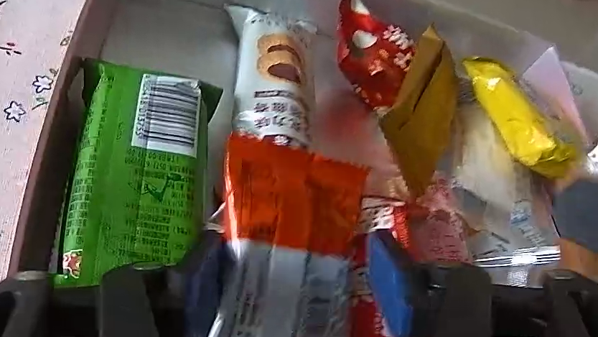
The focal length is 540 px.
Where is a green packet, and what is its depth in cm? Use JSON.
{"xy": [138, 185], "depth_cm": 15.6}
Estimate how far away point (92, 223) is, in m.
0.145
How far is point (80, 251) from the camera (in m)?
0.140
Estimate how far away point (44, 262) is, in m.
0.141
